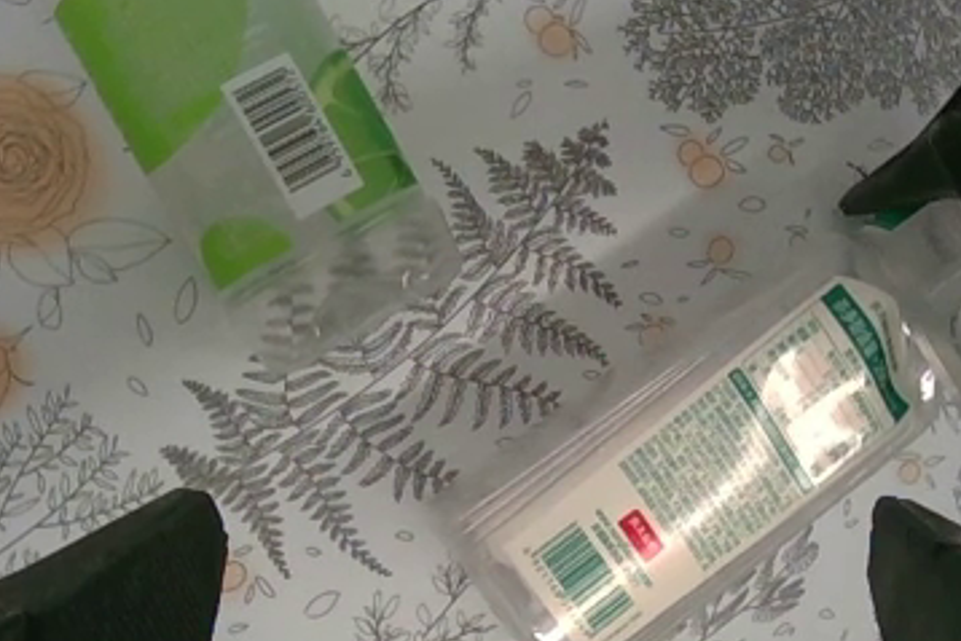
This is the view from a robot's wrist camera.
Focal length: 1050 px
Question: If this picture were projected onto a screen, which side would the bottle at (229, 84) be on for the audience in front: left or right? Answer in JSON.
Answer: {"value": "left"}

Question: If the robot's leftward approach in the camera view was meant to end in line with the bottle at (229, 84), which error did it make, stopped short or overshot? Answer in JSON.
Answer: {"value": "stopped short"}

